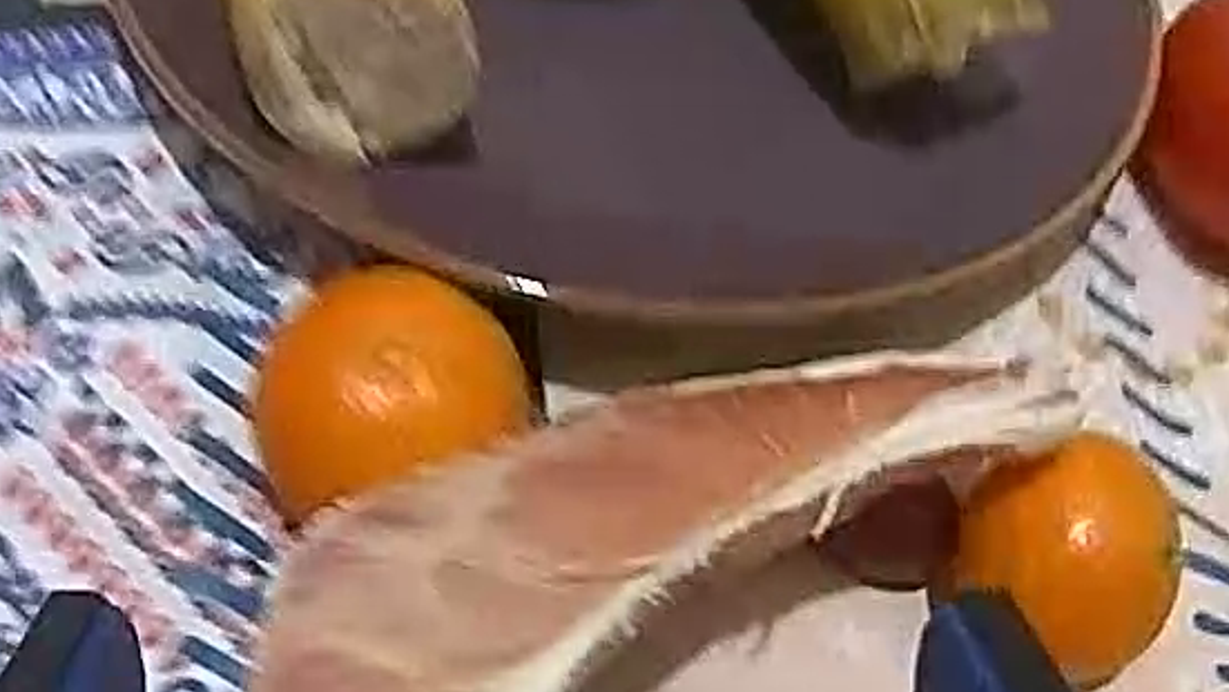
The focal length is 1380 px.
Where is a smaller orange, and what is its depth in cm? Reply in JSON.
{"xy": [391, 376], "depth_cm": 17.0}
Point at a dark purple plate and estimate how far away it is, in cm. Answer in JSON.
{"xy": [663, 155], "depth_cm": 21.9}
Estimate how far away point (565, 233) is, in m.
0.199
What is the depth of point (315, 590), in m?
0.138
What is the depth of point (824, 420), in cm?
15.3
